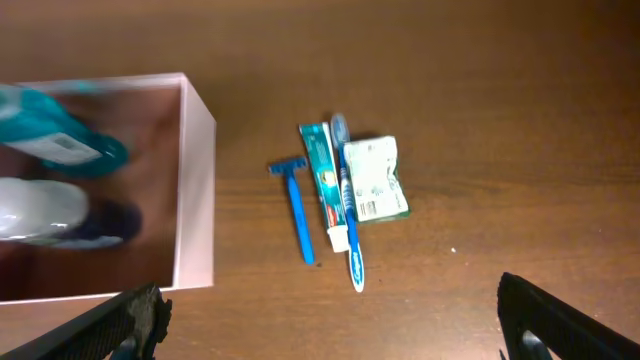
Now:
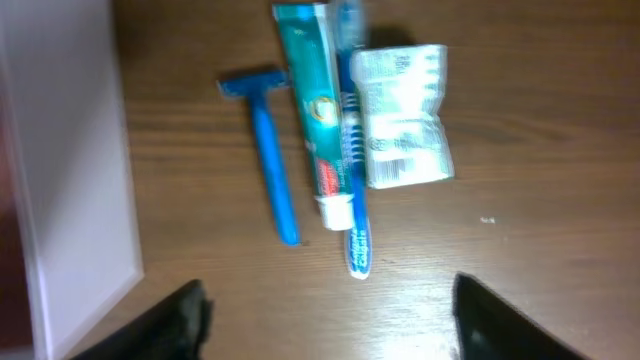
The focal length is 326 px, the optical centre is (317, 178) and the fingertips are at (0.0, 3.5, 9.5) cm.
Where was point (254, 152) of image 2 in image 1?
[288, 205]
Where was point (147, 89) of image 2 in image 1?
[227, 173]
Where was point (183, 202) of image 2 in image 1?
[243, 237]
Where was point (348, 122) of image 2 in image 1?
[343, 184]
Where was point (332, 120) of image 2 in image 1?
[333, 182]
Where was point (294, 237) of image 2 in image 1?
[311, 259]
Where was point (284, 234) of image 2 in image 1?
[305, 257]
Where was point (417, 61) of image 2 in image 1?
[380, 146]
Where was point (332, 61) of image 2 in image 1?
[333, 152]
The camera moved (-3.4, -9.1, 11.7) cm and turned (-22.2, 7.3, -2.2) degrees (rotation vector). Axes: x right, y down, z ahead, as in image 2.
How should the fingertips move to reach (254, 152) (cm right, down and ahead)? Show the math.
Same point in image 1: (288, 205)
Lens distortion: small
With the camera's turn undone = (288, 205) rotated by (22.2, -7.3, 2.2) degrees = (244, 72)
Shift in y = 72 - 152 = -80 px
Pixels from centre = 72 - 178 = -106 px
Depth = (focal length * move down - pixels from centre * move ahead) / shift = (326 * (-9.1) - (-106) * 11.7) / (-80) = (-2966.6 - (-1240.2)) / (-80) = -1726.4 / (-80) = 21.6 cm
Right of the camera = (x - centre x) * depth / focal length = (254 - 317) * 21.6 / 326 = -4.2 cm
Down from the camera = (y - centre y) * depth / focal length = (152 - 178) * 21.6 / 326 = -1.7 cm
From the fingertips = (right, down, depth) - fingertips = (-4.2, -1.7, 21.6) - (0.0, 3.5, 9.5) = (-4.2, -5.2, 12.1) cm
Between the fingers? no
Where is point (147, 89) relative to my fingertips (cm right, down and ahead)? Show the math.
Same point in image 1: (227, 173)
Lens distortion: small
With the camera's turn undone = (227, 173) rotated by (22.2, -7.3, 2.2) degrees = (172, 30)
Shift in y = 30 - 89 = -59 px
Pixels from centre = 30 - 178 = -148 px
Depth = (focal length * move down - pixels from centre * move ahead) / shift = (326 * (-9.1) - (-148) * 11.7) / (-59) = (-2966.6 - (-1731.6)) / (-59) = -1235 / (-59) = 20.9 cm
Right of the camera ~ -11.0 cm
Down from the camera ~ -5.8 cm
From the fingertips = (right, down, depth) - fingertips = (-11.0, -5.8, 20.9) - (0.0, 3.5, 9.5) = (-11.0, -9.3, 11.4) cm
Between the fingers? no
